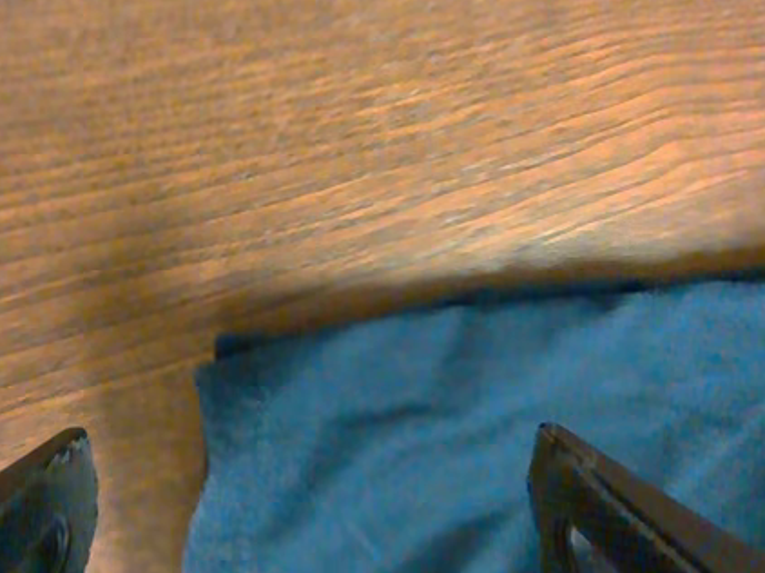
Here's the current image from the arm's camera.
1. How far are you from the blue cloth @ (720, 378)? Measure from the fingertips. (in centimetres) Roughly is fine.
About 15 cm from the blue cloth.
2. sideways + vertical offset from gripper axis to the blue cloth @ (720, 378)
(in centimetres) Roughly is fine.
Go 13 cm right and 4 cm down.
